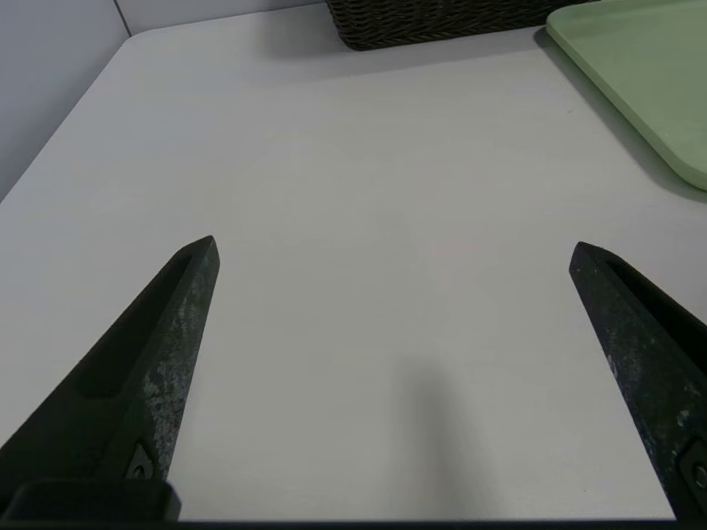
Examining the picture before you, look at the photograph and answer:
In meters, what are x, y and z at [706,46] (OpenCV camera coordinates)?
(0.267, -0.165, 0.354)

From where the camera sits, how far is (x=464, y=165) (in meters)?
0.291

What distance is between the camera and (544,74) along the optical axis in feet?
1.185

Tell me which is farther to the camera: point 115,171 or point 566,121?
point 115,171

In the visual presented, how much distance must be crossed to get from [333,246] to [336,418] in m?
0.099

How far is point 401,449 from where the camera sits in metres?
0.174

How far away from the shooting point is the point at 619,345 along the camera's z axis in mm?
99

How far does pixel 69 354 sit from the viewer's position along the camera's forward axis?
0.227m

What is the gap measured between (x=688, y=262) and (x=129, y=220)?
309 millimetres

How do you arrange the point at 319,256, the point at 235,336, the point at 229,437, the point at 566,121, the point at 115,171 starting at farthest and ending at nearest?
1. the point at 115,171
2. the point at 566,121
3. the point at 319,256
4. the point at 235,336
5. the point at 229,437

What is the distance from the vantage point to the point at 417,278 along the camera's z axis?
0.231 m

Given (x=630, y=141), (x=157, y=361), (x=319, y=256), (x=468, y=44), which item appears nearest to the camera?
(x=157, y=361)

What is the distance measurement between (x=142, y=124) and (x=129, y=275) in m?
0.188

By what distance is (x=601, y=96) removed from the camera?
32.7 cm

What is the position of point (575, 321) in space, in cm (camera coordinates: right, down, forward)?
(9.5, 2.4, 20.2)

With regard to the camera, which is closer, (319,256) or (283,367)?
(283,367)

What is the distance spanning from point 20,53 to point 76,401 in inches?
18.40

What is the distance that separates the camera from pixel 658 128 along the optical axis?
11.38 inches

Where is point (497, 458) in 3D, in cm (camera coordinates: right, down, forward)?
(5.1, 6.8, 16.7)

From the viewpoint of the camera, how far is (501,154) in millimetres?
296

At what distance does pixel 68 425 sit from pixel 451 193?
0.237 meters

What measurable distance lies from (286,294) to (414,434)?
0.313 feet

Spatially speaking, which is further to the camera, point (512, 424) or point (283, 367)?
point (283, 367)
